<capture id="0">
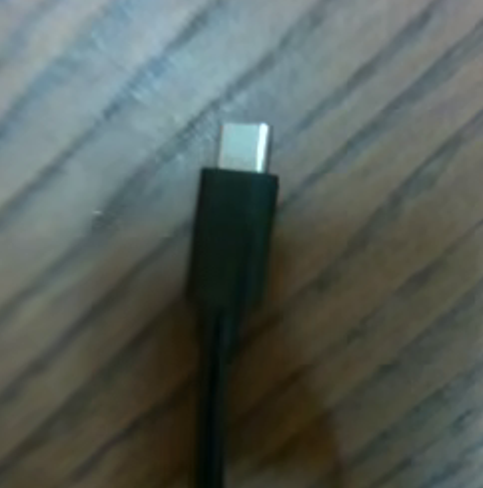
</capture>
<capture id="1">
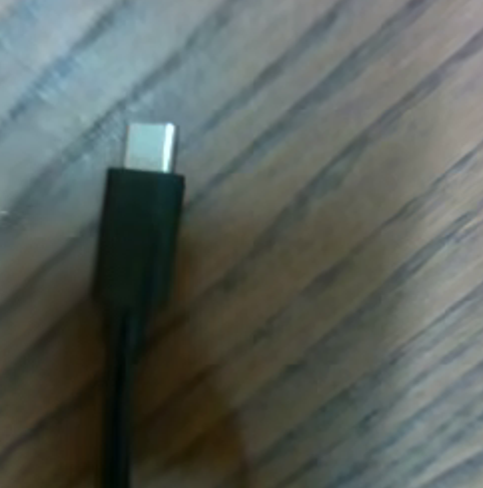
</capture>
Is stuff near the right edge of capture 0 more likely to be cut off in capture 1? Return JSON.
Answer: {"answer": "no"}
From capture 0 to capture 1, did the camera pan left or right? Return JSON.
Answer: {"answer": "right"}
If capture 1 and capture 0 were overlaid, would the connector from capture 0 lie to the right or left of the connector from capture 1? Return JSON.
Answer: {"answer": "right"}
